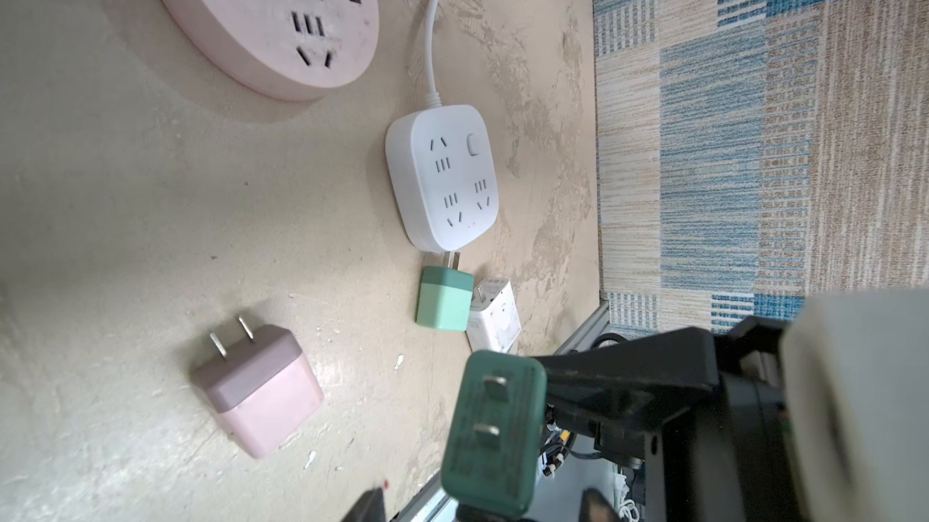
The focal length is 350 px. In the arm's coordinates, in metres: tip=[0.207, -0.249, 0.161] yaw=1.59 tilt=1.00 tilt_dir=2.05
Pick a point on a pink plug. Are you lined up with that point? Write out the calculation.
Pink plug: at (260, 388)
Spot straight below the gripper: (451, 457)
Gap right in the image ~ -0.001 m
Gap up in the image ~ -0.007 m (as if seen from straight overhead; perspective puts the point's pixel above the landing spot)
Image right, in the arm's axes = (cos(yaw), sin(yaw)) = (cos(1.59), sin(1.59)) = (-0.019, 1.000)
Image up, in the arm's axes = (-sin(yaw), cos(yaw)) = (-1.000, -0.019)
Move = gap right * image right + gap up * image up = -0.001 * (-0.019, 1.000) + (-0.007) * (-1.000, -0.019) = (0.007, -0.001) m
Target = tip + move = (0.207, -0.249) + (0.007, -0.001) = (0.214, -0.250) m
Length of the move = sqrt(0.007**2 + (-0.001)**2) = 0.007 m
Lined up (within 0.02 m)? 0.007 < 0.02, so yes
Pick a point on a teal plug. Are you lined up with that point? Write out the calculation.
Teal plug: at (445, 285)
Spot straight below the gripper: (451, 457)
Gap right in the image ~ 0.131 m
Gap up in the image ~ 0.024 m
Image right, in the arm's axes = (cos(yaw), sin(yaw)) = (cos(1.59), sin(1.59)) = (-0.019, 1.000)
Image up, in the arm's axes = (-sin(yaw), cos(yaw)) = (-1.000, -0.019)
Move = gap right * image right + gap up * image up = 0.131 * (-0.019, 1.000) + 0.024 * (-1.000, -0.019) = (-0.026, 0.131) m
Target = tip + move = (0.207, -0.249) + (-0.026, 0.131) = (0.181, -0.118) m
Length of the move = sqrt((-0.026)**2 + 0.131**2) = 0.134 m
Lined up (within 0.02 m)? 0.134 >= 0.02, so no
